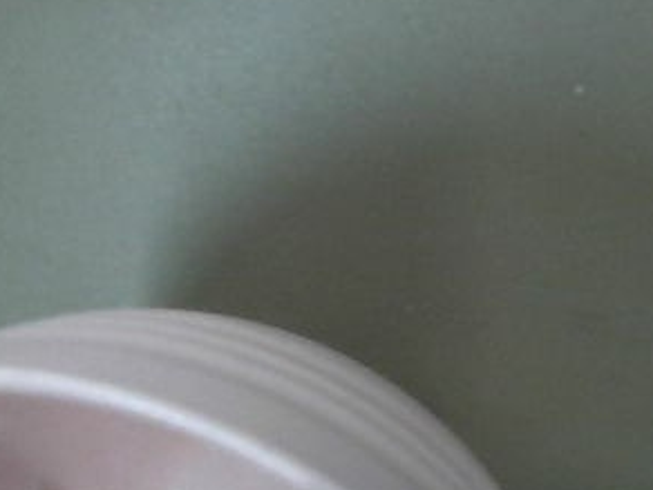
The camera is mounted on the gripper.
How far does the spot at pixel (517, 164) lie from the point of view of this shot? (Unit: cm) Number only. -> 16.0
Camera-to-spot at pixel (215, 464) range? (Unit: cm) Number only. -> 18.1
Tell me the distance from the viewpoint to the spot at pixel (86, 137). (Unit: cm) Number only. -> 18.6
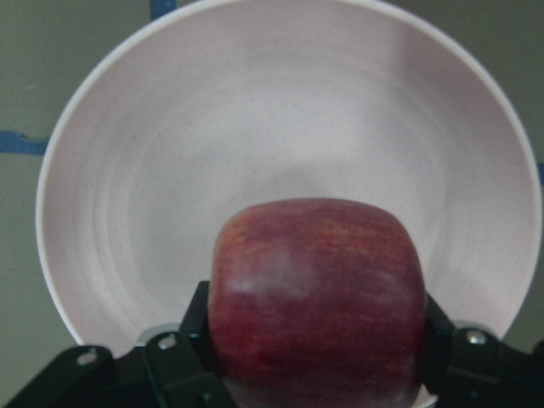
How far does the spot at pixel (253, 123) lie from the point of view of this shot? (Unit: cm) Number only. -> 16.1
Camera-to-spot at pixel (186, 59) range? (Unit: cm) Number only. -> 14.1
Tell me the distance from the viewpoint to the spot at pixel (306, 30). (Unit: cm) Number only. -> 13.7
